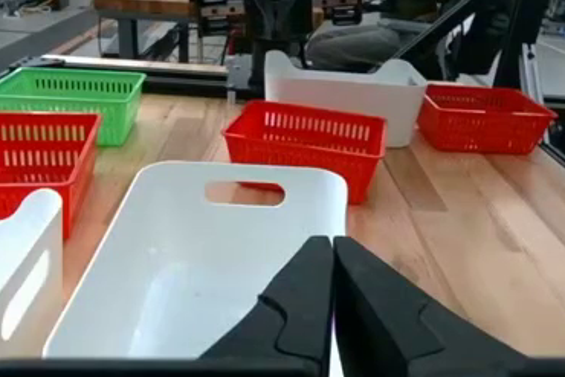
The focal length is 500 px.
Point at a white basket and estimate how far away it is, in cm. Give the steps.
Position in the image: (384, 93)
Endpoints: (266, 67), (419, 110)
Apparent size = sqrt((419 - 266)^2 + (110 - 67)^2) = 159 px
Actual size ≈ 18.7 cm
Depth = focal length * actual size / apparent size = 500 * 18.7 / 159 = 58.8 cm
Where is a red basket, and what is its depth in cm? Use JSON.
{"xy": [12, 154], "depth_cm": 47.0}
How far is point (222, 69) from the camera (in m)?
0.819
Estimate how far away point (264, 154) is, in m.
0.472
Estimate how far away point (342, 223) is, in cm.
32.8
